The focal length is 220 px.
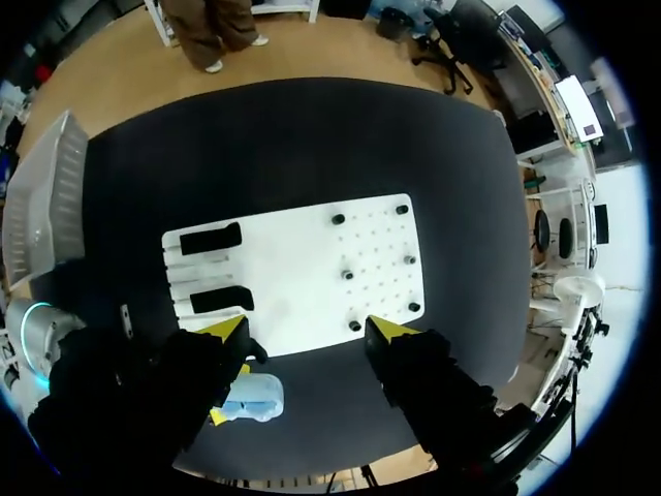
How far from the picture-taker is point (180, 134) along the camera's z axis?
0.705 feet

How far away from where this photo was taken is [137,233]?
7.98 inches

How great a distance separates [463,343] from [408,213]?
241mm

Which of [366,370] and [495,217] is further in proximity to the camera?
[495,217]

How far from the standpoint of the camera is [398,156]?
0.257m

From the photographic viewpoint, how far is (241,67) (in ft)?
3.211

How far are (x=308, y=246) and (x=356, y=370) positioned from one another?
0.170 metres

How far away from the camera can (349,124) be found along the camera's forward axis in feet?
0.815

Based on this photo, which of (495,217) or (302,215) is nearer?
(302,215)

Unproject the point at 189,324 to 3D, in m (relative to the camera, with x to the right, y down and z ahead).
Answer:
(-0.144, 0.095, 0.205)

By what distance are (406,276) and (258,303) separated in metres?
0.173

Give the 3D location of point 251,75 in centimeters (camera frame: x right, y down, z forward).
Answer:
(-38.8, -99.1, 99.1)

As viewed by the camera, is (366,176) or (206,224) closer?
(206,224)

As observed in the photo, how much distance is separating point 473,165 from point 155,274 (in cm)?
49.0

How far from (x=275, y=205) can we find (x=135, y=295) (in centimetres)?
21.3

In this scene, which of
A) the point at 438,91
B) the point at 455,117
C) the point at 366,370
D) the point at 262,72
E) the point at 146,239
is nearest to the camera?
the point at 146,239

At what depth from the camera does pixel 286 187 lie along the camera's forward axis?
234 mm

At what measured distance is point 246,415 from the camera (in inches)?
4.13

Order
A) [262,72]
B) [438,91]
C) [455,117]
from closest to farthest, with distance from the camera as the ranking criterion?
[455,117] < [262,72] < [438,91]

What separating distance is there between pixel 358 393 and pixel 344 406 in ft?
0.097

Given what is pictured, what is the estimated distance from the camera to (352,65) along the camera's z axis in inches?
42.37

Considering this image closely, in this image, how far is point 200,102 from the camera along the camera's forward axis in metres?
0.220

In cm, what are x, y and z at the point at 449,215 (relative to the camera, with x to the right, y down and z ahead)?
(18.9, -3.7, 26.8)
